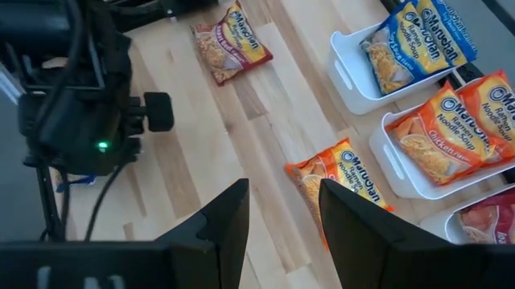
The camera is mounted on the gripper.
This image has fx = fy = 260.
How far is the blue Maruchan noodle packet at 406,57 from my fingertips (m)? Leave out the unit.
0.427
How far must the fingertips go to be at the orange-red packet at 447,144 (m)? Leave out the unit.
0.394
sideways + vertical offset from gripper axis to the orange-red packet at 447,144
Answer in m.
0.272 to the right and 0.080 down
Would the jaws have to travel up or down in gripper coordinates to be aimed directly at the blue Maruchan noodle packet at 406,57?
up
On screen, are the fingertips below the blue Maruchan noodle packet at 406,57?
yes
